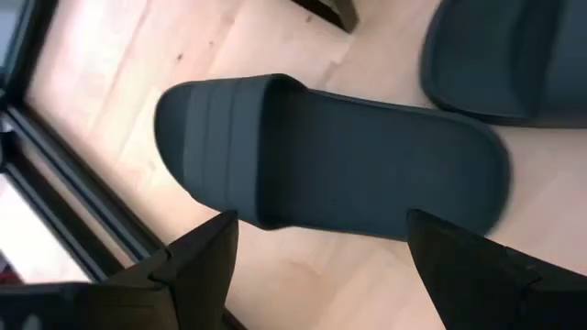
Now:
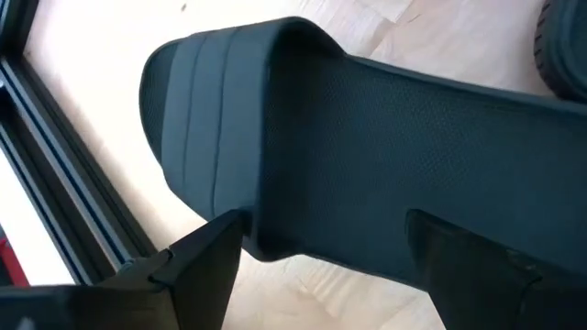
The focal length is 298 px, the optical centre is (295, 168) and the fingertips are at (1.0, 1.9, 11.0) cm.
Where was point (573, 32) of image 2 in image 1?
[433, 72]
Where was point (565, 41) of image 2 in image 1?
[430, 76]
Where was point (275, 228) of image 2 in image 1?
[271, 210]
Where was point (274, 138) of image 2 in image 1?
[265, 148]
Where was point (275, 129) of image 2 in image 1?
[265, 142]
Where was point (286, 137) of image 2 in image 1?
[273, 147]
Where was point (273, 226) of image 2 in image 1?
[270, 207]
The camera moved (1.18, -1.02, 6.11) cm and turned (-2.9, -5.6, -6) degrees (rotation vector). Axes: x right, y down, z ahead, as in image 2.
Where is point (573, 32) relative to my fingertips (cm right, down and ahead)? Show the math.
Match in image 1: (433, 72)
Lens distortion: small
Without the rotation = (433, 72) rotated by (2.9, 5.6, 6) degrees = (484, 67)
Disparity in x = 484 − 573 = -89 px
Pixels from centre = 484 − 295 = 189 px
Depth = (focal length × move right − pixels from centre × move ahead) / disparity = (298 × 1.18 − 189 × 6.11) / (-89) = (351.64 − 1154.79) / (-89) = -803.15 / (-89) = 9.0 cm
Right of the camera = (x − centre x) × depth / focal length = (573 − 295) × 9.0 / 298 = 8.4 cm
Down from the camera = (y − centre y) × depth / focal length = (32 − 168) × 9.0 / 298 = -4.1 cm
From the fingertips = (right, down, depth) − fingertips = (8.4, -4.1, 9.0) − (1.0, 1.9, 11.0) = (7.4, -6.0, -2.0) cm
If I closed now, would that point be between the fingertips? no
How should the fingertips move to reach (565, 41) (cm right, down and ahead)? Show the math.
Match in image 1: (430, 76)
Lens distortion: small
Without the rotation = (430, 76) rotated by (2.9, 5.6, 6) degrees = (480, 71)
Disparity in x = 480 − 565 = -85 px
Pixels from centre = 480 − 295 = 185 px
Depth = (focal length × move right − pixels from centre × move ahead) / disparity = (298 × 1.18 − 185 × 6.11) / (-85) = (351.64 − 1130.35) / (-85) = -778.71 / (-85) = 9.2 cm
Right of the camera = (x − centre x) × depth / focal length = (565 − 295) × 9.2 / 298 = 8.3 cm
Down from the camera = (y − centre y) × depth / focal length = (41 − 168) × 9.2 / 298 = -3.9 cm
From the fingertips = (right, down, depth) − fingertips = (8.3, -3.9, 9.2) − (1.0, 1.9, 11.0) = (7.3, -5.8, -1.8) cm
If I closed now, would that point be between the fingertips? no
